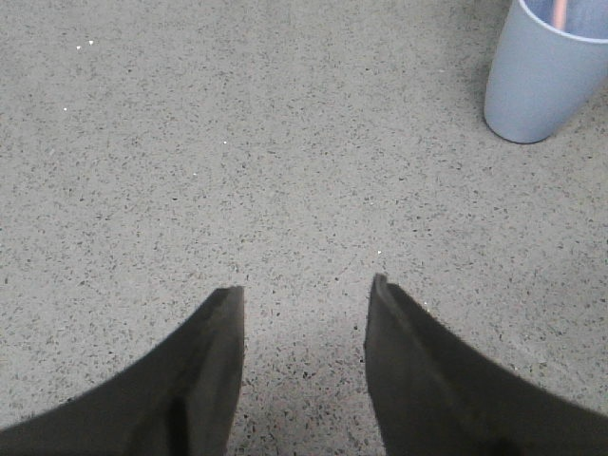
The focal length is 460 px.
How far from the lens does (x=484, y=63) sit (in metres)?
0.41

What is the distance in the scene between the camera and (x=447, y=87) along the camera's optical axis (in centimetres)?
39.3

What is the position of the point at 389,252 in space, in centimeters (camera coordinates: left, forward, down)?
(-5.7, 31.0, 3.0)

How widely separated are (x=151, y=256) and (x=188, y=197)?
0.164 ft

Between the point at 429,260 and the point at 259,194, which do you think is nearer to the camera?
the point at 429,260

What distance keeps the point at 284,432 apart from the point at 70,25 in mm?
400

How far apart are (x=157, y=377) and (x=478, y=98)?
373mm

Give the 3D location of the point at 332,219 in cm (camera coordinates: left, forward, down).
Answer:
(-1.9, 32.3, 0.9)

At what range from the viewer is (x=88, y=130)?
366 mm

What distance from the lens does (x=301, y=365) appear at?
0.27 metres

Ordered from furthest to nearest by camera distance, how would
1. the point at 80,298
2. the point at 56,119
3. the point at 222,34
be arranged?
the point at 222,34, the point at 56,119, the point at 80,298

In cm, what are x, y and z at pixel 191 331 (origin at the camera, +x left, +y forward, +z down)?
(2.2, 9.1, 2.4)

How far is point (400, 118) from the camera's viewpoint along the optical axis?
1.230 ft

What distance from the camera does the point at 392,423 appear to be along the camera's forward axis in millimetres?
96

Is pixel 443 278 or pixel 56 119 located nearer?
pixel 443 278

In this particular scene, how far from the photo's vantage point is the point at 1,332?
0.921 feet

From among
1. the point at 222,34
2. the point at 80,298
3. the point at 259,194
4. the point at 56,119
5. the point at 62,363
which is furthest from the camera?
the point at 222,34

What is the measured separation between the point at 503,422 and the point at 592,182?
1.108ft

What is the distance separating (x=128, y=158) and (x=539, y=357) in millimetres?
307

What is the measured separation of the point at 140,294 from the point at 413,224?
186mm

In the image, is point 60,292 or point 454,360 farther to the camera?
point 60,292

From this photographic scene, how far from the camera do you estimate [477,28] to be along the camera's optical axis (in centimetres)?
43.4

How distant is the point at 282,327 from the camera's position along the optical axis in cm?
28.3
